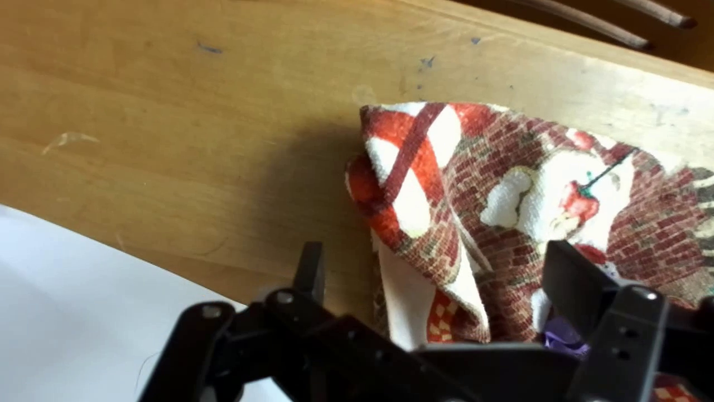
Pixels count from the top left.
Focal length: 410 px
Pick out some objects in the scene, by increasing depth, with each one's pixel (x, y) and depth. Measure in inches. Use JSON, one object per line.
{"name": "patterned red cloth", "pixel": [462, 203], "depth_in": 9.3}
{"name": "white paper sheet", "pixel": [82, 319], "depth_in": 10.2}

